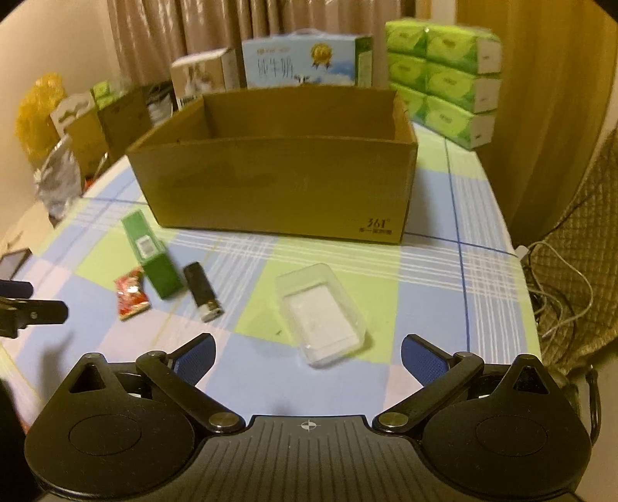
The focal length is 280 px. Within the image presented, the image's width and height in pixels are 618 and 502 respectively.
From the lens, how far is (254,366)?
242mm

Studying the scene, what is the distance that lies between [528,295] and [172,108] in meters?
1.83

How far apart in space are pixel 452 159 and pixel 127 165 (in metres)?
0.69

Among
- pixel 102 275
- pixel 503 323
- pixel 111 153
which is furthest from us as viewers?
pixel 111 153

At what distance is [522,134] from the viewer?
0.55m

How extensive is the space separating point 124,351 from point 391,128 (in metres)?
0.48

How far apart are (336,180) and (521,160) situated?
678 millimetres

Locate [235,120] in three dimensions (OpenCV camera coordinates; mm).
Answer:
(-128, -258, 450)

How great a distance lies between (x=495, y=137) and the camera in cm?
57.9

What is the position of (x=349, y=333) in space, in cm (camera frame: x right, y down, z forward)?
(3.7, 5.9, 25.7)

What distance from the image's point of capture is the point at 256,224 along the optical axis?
13.59 inches

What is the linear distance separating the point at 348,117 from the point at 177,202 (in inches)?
11.38

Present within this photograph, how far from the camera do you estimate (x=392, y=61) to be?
533 millimetres

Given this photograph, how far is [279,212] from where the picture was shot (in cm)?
32.3

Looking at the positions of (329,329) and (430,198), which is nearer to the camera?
(329,329)

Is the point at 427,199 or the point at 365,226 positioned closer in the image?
the point at 365,226

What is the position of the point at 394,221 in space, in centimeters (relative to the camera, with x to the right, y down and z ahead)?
(9.4, -5.1, 30.5)

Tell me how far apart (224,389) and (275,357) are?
5.4 cm

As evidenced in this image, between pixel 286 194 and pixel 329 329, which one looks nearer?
pixel 329 329

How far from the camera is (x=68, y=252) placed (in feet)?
1.20

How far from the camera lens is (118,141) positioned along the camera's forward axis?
1038 millimetres

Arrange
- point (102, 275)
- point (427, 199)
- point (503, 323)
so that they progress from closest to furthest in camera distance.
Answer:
point (503, 323)
point (102, 275)
point (427, 199)

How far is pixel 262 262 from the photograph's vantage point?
327 millimetres
